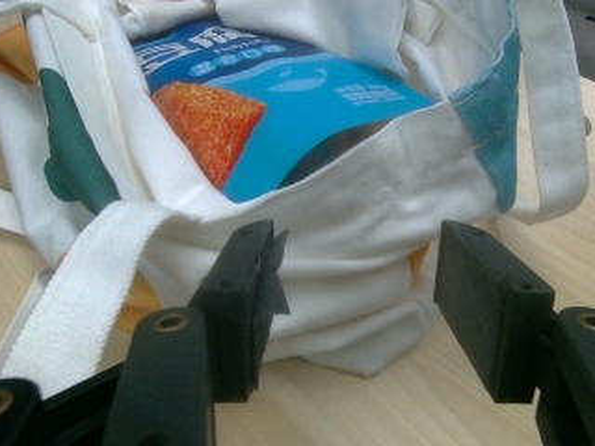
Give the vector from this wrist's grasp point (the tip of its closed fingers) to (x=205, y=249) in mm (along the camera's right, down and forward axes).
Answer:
(-46, 3, 28)

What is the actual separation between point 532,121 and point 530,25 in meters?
0.04

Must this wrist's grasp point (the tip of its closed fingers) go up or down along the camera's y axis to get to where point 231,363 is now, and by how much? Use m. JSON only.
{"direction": "down", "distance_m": 0.019}

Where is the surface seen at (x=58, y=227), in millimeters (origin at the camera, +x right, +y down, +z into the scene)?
(-108, 2, 188)

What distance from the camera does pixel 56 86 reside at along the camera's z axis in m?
0.18

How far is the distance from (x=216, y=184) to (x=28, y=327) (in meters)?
0.09

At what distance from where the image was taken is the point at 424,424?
18.8cm

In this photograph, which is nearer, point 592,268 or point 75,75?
point 75,75

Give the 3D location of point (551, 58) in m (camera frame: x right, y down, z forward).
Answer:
(0.122, -0.079, 0.187)

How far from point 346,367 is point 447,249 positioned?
12.1cm

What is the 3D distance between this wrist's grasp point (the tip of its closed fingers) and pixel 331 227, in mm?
39

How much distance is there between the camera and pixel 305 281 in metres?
0.16

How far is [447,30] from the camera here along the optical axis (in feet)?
0.71

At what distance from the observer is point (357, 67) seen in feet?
0.75

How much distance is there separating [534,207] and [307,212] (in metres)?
0.15

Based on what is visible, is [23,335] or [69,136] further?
[69,136]

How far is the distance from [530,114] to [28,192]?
0.25 meters

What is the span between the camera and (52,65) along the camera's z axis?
0.19 meters

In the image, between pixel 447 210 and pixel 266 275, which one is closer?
pixel 266 275

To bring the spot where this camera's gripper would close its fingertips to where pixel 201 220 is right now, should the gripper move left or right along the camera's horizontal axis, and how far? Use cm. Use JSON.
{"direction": "left", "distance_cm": 4.6}

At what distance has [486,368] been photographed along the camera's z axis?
76 millimetres

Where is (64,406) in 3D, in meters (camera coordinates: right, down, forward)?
(-0.035, 0.027, 0.062)

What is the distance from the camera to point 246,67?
8.60 inches

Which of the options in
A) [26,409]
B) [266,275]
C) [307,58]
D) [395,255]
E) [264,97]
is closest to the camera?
[26,409]

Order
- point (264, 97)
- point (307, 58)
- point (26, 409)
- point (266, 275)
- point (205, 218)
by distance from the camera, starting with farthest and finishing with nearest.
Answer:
point (307, 58), point (264, 97), point (205, 218), point (266, 275), point (26, 409)

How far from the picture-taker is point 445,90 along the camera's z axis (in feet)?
0.67

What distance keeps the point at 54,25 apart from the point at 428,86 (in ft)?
0.65
